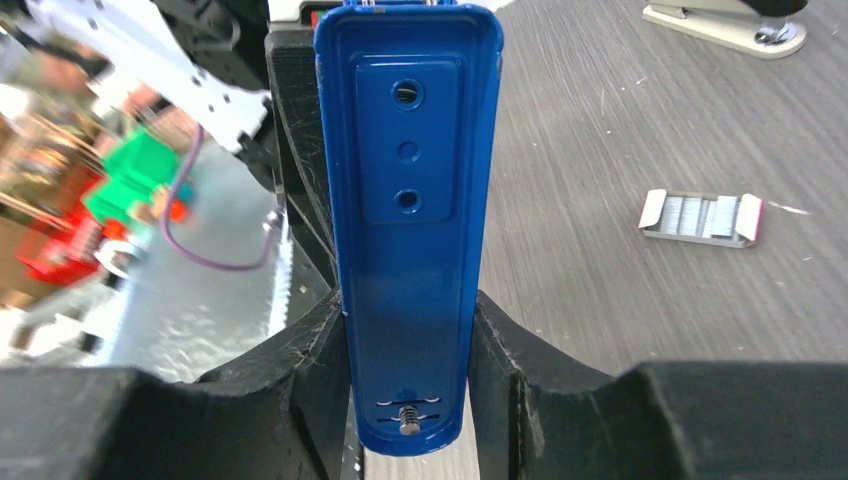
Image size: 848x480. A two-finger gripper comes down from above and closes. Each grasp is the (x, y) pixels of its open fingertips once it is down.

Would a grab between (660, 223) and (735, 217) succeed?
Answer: No

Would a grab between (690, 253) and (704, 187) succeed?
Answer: Yes

